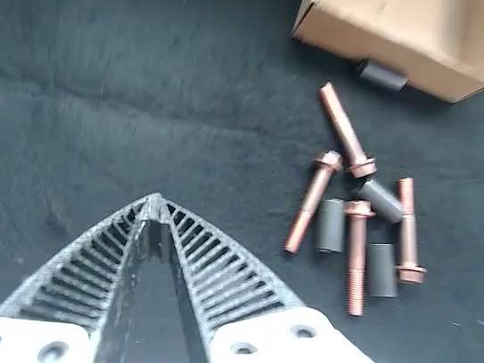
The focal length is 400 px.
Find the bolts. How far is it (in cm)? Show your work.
Location: (355, 256)
Opposite edges: (359, 200), (362, 312)
Size in the image = sqrt((362 - 359)**2 + (312 - 200)**2) = 112 px
Actual size ~ 7.0 cm
Depth = focal length * actual size / size in the image = 400 * 7.0 / 112 = 25.0 cm
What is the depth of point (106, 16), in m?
0.28
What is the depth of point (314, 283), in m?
0.25
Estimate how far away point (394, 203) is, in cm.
26.1
